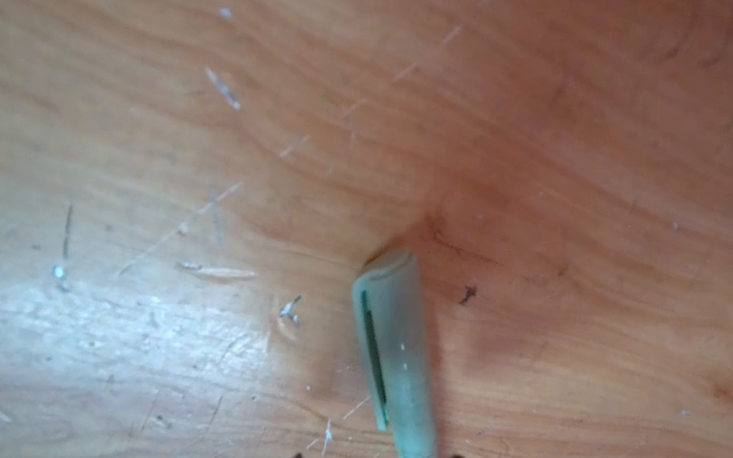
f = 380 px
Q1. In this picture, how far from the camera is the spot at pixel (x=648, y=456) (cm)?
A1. It's roughly 13.4 centimeters from the lens.

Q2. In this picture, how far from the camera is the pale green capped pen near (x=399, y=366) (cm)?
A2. It's roughly 9.6 centimeters from the lens.

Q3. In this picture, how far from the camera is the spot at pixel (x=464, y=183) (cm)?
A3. It's roughly 9.1 centimeters from the lens.

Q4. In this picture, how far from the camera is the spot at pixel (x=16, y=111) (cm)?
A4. It's roughly 7.6 centimeters from the lens.

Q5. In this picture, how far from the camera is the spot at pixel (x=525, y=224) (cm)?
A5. It's roughly 9.6 centimeters from the lens.

